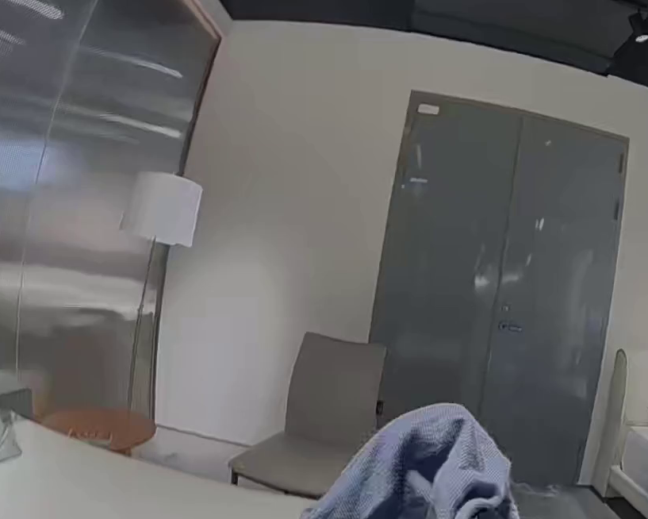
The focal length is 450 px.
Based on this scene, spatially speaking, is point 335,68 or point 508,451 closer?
point 508,451

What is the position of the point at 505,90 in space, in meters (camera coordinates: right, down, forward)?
(1.082, -1.106, 2.594)

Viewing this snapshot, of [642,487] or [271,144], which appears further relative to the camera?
[271,144]

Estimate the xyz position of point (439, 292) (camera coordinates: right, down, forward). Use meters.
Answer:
(0.665, 0.189, 2.561)

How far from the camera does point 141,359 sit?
2637mm

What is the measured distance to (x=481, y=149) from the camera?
259.0 centimetres

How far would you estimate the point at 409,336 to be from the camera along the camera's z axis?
2.57m

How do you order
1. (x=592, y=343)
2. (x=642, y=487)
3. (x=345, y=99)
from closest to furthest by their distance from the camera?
(x=642, y=487)
(x=592, y=343)
(x=345, y=99)

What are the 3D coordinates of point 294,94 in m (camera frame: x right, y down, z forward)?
(-0.230, -1.050, 2.838)

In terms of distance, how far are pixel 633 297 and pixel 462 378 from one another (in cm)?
122.3

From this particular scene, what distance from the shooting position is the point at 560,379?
2.38 metres

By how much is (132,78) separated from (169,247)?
106.3 cm

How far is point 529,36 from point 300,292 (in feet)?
7.00

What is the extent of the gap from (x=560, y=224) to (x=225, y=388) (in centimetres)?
228.0

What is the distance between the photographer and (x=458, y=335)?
2519mm

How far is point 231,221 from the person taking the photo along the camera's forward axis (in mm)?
2801

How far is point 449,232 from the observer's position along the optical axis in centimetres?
258.1

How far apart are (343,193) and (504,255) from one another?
40.85 inches

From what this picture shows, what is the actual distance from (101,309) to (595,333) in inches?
112.26

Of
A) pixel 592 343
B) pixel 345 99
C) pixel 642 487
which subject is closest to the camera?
pixel 642 487

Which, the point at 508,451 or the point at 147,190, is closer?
the point at 147,190

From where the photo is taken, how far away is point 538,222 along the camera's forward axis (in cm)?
248.8

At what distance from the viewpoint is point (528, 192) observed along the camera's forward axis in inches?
99.01
